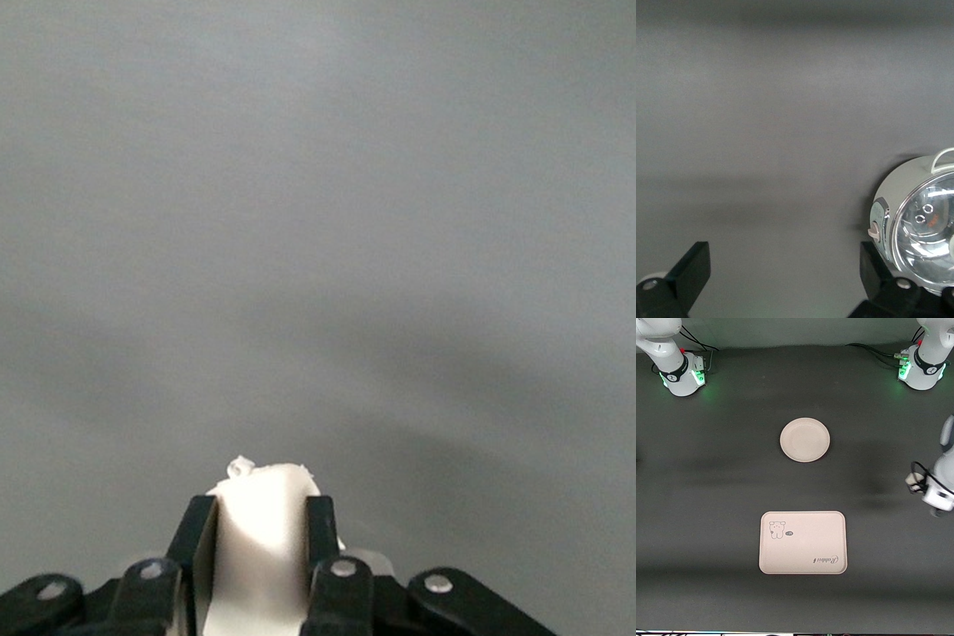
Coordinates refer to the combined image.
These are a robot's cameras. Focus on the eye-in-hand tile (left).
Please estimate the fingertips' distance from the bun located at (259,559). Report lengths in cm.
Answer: 2.1 centimetres
